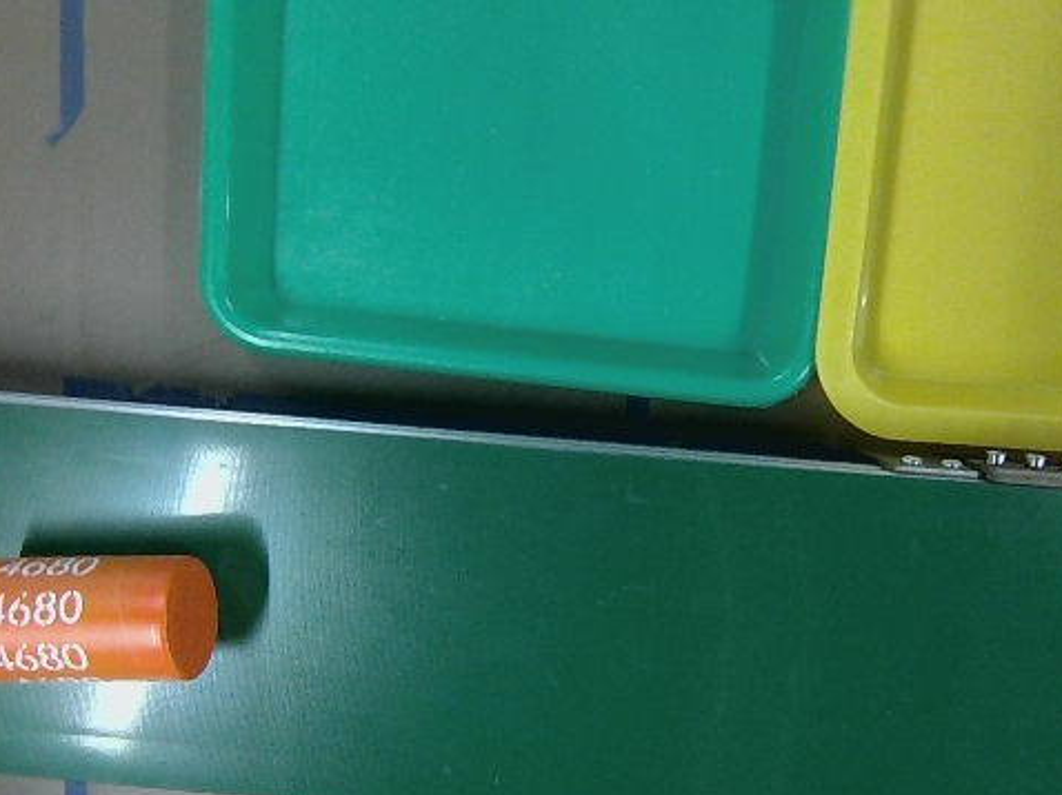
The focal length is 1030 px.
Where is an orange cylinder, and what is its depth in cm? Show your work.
Position in the image: (56, 616)
Edge pixels: (79, 558), (80, 678)
Size in pixels = sqrt((80 - 79)**2 + (678 - 558)**2) = 120 px
True size ~ 4.3 cm
Distance = focal length * true size / size in pixels = 1030 * 4.3 / 120 = 36.9 cm
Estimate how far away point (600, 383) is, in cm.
41.9
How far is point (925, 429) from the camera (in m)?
0.41
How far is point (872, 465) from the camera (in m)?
0.39
